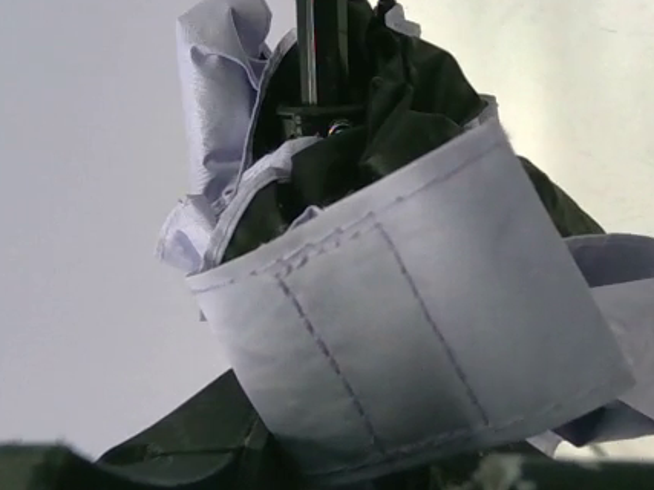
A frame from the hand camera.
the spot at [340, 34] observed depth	12 centimetres
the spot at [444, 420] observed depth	7 centimetres
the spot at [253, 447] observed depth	8 centimetres
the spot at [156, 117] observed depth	59 centimetres
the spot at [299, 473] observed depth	7 centimetres
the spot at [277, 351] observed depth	8 centimetres
